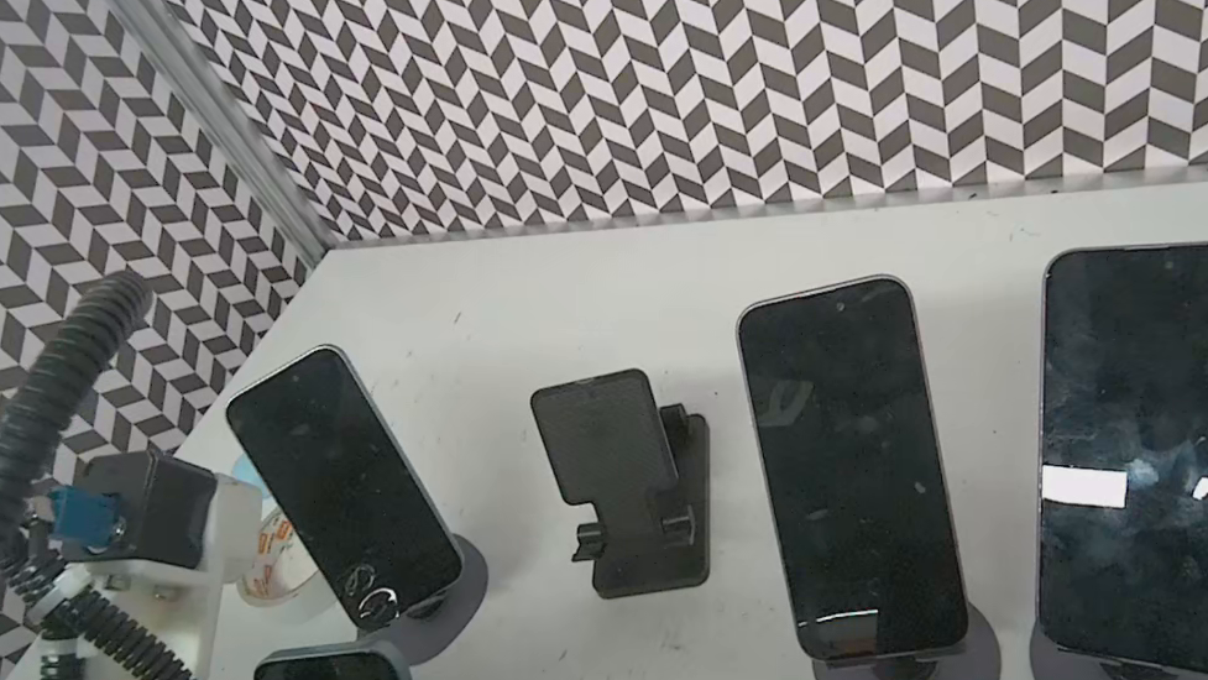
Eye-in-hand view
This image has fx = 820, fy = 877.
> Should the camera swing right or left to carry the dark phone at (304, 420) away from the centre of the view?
Right
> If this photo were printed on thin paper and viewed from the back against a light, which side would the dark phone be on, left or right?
Right
